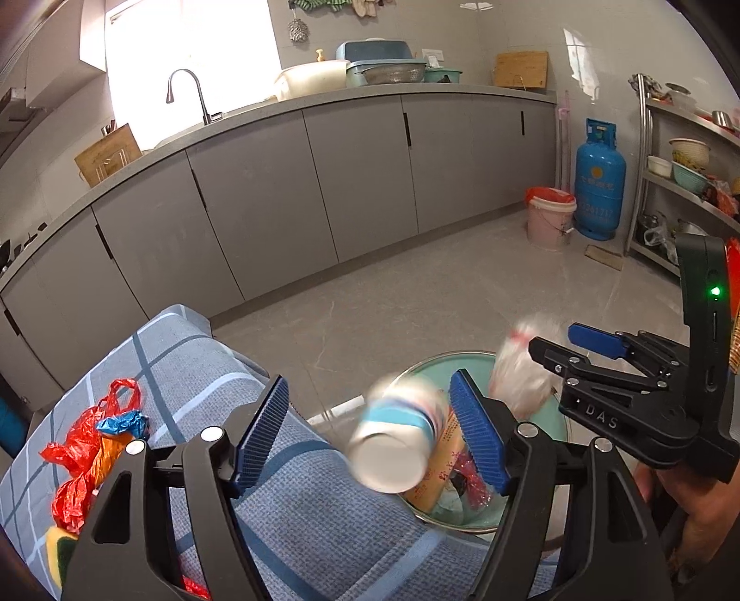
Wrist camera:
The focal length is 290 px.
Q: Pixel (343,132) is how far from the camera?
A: The camera is 0.92 m from pixel (343,132).
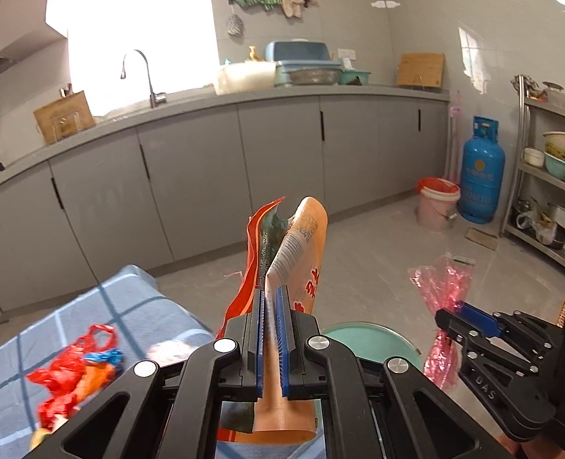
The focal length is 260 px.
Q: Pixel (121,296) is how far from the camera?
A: The camera is 0.36 m from pixel (121,296).
